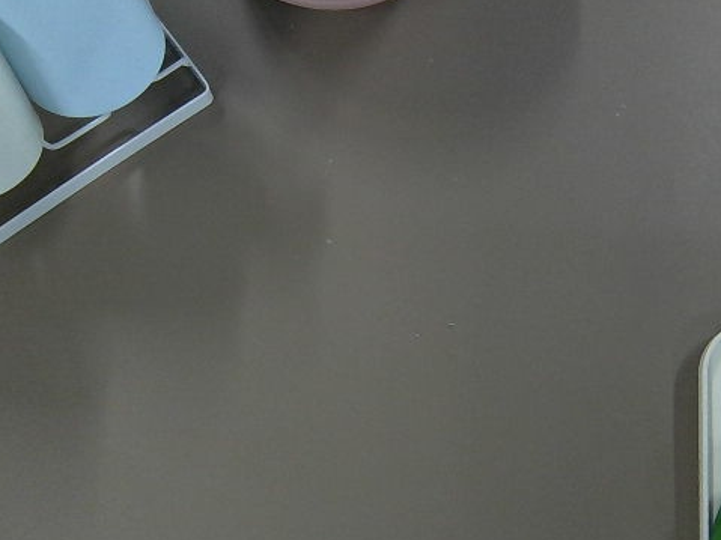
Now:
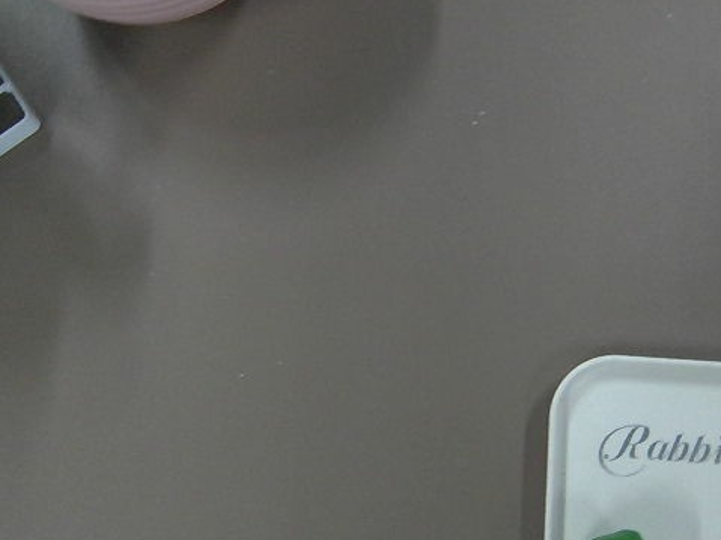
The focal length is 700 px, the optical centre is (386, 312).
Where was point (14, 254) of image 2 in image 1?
[193, 220]
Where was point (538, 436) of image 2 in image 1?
[685, 392]
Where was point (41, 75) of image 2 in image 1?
[211, 52]
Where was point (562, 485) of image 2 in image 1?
[710, 434]
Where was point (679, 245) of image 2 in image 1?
out of view
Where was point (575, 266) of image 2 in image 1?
[710, 242]
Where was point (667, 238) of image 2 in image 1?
out of view
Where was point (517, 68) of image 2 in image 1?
[651, 65]
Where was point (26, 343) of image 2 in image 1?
[209, 305]
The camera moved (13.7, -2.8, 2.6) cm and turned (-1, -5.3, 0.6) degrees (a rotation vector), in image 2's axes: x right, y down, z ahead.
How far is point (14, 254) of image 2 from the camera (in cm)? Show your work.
Same point in image 1: (193, 220)
Lens distortion: small
Corrected for the turn = (193, 220) rotated by (1, 5.3, -0.6) degrees = (260, 211)
Disparity in x = 260 − 14 = 246 px
Pixels from centre = 260 − 386 = -126 px
Depth = (focal length × move right − pixels from centre × move ahead) / disparity = (700 × 13.7 − (-126) × 2.6) / 246 = (9590 − (-327.6)) / 246 = 9917.6 / 246 = 40.3 cm
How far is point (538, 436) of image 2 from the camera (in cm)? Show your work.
Same point in image 1: (685, 392)
Lens distortion: small
Corrected for the turn = (685, 392) rotated by (1, 5.3, -0.6) degrees = (765, 379)
Disparity in x = 765 − 538 = 227 px
Pixels from centre = 765 − 386 = 379 px
Depth = (focal length × move right − pixels from centre × move ahead) / disparity = (700 × 13.7 − 379 × 2.6) / 227 = (9590 − 985.4) / 227 = 8604.6 / 227 = 37.9 cm
